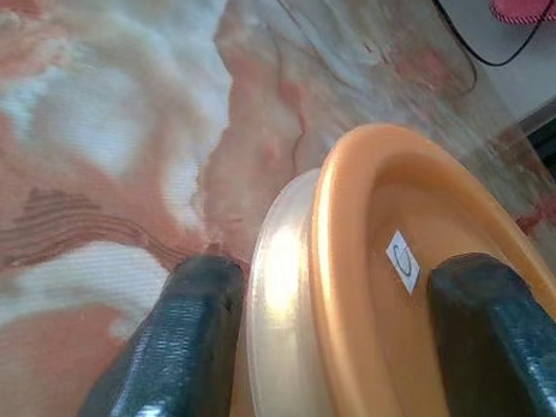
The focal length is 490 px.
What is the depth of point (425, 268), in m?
0.122
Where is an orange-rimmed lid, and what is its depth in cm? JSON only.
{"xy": [398, 202], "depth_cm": 12.6}
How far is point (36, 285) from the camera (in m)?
0.099
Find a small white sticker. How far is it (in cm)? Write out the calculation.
Position in the image: (398, 250)
Endpoints: (391, 239), (415, 282)
Apparent span = sqrt((415 - 391)^2 + (282 - 239)^2) = 49 px
True span: about 1.2 cm
Depth = focal length * true span / apparent span = 490 * 1.2 / 49 = 12.0 cm
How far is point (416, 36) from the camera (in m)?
0.459
